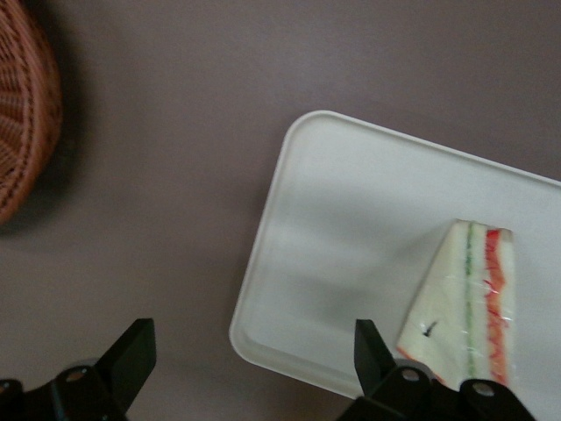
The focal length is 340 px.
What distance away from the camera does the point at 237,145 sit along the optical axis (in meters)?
0.320

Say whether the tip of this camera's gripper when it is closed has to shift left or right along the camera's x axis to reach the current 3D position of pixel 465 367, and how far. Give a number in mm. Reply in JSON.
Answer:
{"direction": "right", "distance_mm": 141}

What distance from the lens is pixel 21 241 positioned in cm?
38.1

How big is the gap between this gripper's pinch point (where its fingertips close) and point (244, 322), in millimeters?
210

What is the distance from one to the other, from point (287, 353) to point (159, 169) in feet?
0.763

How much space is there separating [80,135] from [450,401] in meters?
0.374

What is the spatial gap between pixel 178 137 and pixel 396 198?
0.213m

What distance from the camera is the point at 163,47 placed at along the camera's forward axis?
308 mm

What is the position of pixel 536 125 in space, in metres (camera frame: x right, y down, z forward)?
(0.208, -0.073, 0.278)

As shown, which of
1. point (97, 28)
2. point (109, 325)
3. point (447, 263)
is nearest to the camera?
point (447, 263)

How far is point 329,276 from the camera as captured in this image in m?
0.335

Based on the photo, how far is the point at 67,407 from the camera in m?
0.089

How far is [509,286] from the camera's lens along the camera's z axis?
0.261 m

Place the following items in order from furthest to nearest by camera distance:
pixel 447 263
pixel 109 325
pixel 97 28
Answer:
pixel 109 325 → pixel 97 28 → pixel 447 263

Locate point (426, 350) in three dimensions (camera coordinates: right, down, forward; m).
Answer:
(0.120, 0.113, 0.282)

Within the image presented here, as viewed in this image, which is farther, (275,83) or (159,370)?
(159,370)

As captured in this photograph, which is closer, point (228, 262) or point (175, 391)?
point (228, 262)

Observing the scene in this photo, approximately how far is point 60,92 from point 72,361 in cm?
31.6

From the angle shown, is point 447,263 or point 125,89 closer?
point 447,263

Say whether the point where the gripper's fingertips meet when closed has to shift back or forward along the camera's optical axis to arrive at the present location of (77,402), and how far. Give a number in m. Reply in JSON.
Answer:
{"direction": "back", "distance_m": 0.072}

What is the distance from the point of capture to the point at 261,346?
0.366 meters

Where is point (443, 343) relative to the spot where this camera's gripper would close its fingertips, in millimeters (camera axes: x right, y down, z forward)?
(137, 47, 100)

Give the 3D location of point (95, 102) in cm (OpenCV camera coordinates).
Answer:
(-18.3, -11.0, 32.9)

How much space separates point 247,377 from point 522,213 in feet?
1.052

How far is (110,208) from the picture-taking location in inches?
13.98

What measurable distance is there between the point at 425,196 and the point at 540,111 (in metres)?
0.110

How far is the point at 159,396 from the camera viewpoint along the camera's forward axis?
1.332 feet
